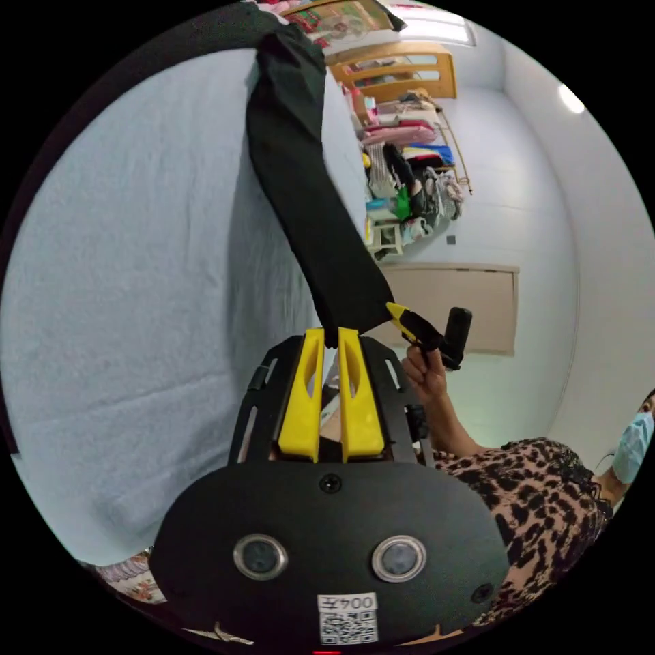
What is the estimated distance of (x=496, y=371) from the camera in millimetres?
1738

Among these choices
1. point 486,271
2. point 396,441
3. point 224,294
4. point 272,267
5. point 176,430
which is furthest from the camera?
point 486,271

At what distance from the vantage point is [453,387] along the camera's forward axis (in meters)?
2.01

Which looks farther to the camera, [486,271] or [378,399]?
[486,271]

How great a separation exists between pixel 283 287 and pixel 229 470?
0.835 feet

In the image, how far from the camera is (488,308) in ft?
5.60

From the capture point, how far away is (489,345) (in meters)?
1.77

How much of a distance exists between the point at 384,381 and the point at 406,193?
1928 millimetres

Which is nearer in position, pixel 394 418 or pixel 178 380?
pixel 394 418

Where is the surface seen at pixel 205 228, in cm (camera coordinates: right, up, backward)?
(-12.8, 10.5, -15.3)

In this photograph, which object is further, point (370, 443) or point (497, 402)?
point (497, 402)

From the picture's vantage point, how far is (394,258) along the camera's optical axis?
81.17 inches

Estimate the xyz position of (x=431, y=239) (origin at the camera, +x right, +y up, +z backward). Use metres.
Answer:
(1.128, 1.047, -1.847)

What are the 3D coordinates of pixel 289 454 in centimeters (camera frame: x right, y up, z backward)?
(-1.5, -4.4, -6.1)

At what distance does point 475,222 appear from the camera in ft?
5.09

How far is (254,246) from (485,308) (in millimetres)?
2363

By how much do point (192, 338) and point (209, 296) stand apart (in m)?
0.04

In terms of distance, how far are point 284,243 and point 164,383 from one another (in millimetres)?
237

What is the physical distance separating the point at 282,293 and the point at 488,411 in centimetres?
268.0

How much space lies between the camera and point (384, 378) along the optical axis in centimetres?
8.6

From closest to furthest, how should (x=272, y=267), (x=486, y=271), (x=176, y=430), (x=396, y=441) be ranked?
(x=396, y=441)
(x=176, y=430)
(x=272, y=267)
(x=486, y=271)

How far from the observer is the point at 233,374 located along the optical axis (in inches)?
7.94

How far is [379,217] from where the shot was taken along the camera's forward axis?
5.444 feet
